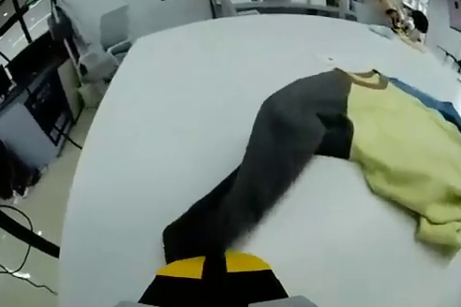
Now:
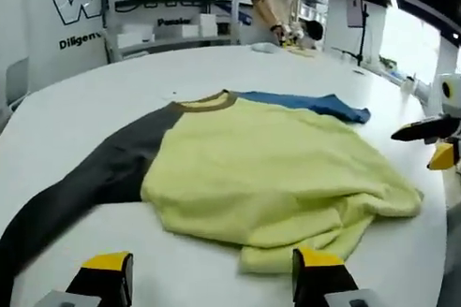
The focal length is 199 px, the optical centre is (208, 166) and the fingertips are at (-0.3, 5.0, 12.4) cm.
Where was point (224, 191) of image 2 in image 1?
[415, 169]
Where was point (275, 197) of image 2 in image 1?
[443, 184]
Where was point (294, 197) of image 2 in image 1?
[449, 188]
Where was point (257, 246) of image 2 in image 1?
[429, 219]
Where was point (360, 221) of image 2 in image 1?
out of view
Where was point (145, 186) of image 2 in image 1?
[359, 147]
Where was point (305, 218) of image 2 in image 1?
[449, 207]
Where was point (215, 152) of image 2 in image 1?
[391, 130]
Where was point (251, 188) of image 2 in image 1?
[430, 172]
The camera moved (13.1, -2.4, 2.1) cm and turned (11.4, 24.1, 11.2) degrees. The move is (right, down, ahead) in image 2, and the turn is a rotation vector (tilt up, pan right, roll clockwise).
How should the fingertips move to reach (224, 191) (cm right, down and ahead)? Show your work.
In image 1: (415, 169)
Lens distortion: too large to triangulate
Depth by eye ≈ 18.2 cm
Right of the camera = (x − centre x) × depth / focal length = (224 − 208) × 18.2 / 199 = 1.5 cm
Down from the camera = (y − centre y) × depth / focal length = (191 − 166) × 18.2 / 199 = 2.3 cm
Offset = (right, down, depth) − fingertips = (1.5, 2.3, 18.2) − (-0.3, 5.0, 12.4) = (1.8, -2.7, 5.8) cm
Is that point where the fingertips would close? no
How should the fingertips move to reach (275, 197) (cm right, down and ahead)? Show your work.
In image 1: (443, 184)
Lens distortion: too large to triangulate
Depth by eye ≈ 17.7 cm
Right of the camera ≈ 6.2 cm
Down from the camera ≈ 2.9 cm
Offset = (right, down, depth) − fingertips = (6.2, 2.9, 17.7) − (-0.3, 5.0, 12.4) = (6.5, -2.1, 5.3) cm
Is that point where the fingertips would close? no
